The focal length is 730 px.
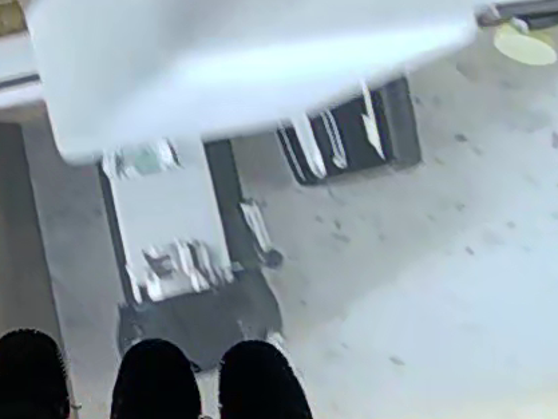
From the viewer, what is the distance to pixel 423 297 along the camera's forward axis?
1.809ft

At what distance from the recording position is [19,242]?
0.54m

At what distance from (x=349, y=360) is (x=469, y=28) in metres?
0.44

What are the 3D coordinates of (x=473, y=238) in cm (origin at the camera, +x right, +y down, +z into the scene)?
(13.9, 2.1, 56.3)

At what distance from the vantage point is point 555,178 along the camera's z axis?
58.2cm

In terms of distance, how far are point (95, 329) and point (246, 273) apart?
0.395 ft

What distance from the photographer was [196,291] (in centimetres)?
53.4

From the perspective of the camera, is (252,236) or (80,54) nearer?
(80,54)

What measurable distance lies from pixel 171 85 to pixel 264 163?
455mm

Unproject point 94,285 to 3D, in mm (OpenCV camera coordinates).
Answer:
(-141, 58, 541)

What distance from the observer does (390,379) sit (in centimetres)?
53.9

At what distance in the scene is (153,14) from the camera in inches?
3.76

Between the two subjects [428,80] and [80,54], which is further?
[428,80]

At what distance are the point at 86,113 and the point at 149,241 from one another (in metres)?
0.42

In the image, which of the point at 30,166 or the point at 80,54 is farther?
the point at 30,166

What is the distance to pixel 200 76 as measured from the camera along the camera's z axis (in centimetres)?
10.1

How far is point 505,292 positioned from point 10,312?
0.36 metres

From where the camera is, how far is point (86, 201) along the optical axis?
551 mm

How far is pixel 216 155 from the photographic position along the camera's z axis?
55.2cm

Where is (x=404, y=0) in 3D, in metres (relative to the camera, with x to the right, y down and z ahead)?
(0.018, -0.031, 0.112)

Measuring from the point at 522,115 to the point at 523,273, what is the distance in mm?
122
